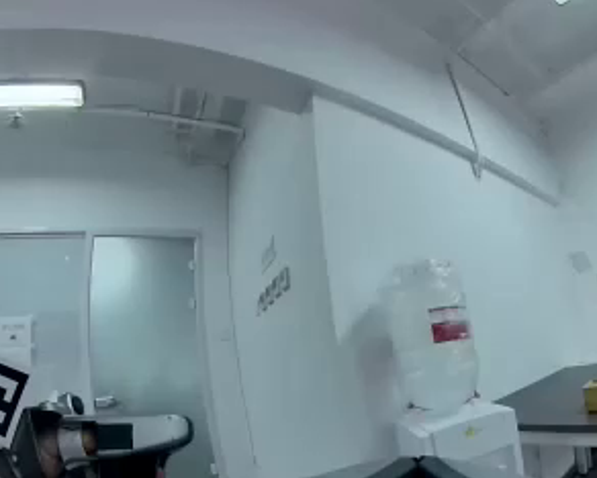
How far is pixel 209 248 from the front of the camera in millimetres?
2949

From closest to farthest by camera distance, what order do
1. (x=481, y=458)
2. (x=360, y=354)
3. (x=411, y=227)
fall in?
(x=481, y=458) < (x=360, y=354) < (x=411, y=227)

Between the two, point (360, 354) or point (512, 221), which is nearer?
point (360, 354)

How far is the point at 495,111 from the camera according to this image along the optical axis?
202.5cm

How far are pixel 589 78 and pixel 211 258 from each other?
3.67m

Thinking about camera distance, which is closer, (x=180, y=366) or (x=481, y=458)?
(x=481, y=458)

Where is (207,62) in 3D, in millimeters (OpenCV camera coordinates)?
(-374, -664, 1215)

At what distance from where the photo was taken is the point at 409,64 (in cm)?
170.2

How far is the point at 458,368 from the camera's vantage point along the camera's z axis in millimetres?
669

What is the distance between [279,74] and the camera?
4.159ft

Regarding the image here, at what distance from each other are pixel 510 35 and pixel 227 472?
13.261 ft

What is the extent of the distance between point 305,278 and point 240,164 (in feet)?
5.92

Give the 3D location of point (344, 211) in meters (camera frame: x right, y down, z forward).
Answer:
(0.157, -0.100, 1.123)

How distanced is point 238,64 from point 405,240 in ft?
3.08

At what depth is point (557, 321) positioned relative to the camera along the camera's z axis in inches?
56.50

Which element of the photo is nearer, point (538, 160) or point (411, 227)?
point (411, 227)

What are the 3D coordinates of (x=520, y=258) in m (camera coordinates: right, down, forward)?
(1.272, 0.059, 1.502)

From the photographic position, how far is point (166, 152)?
10.706 ft

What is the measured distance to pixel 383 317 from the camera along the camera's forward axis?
3.225 feet

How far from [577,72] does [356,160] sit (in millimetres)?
2350

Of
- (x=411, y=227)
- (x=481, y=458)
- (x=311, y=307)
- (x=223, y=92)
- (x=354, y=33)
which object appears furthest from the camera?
(x=354, y=33)

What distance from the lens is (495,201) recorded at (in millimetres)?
1618

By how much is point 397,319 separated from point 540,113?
2.91 m
